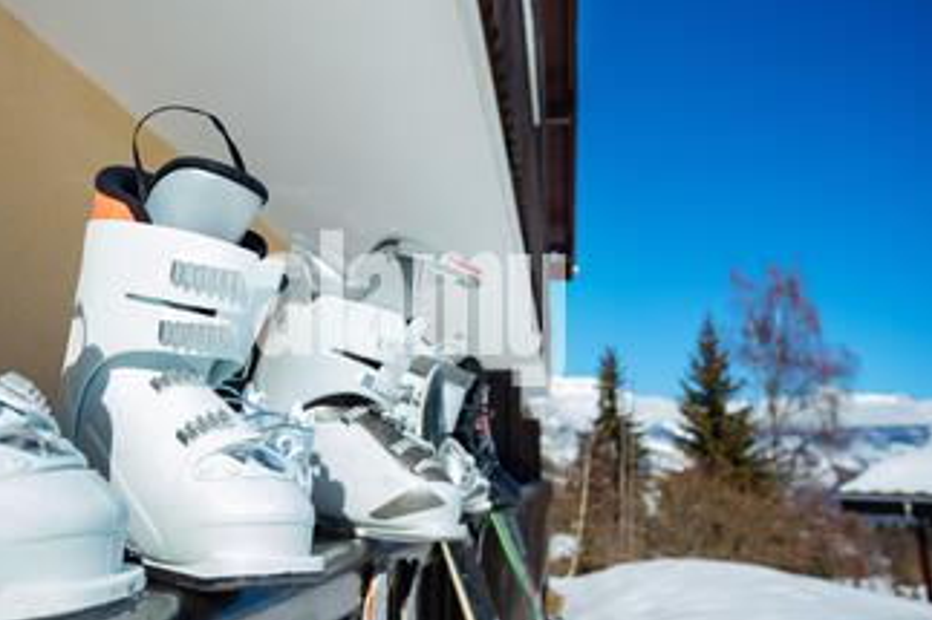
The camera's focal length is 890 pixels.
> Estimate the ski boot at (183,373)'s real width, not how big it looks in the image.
14.2 centimeters
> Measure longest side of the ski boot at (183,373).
37.0 centimeters
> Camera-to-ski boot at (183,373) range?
71.7 centimeters
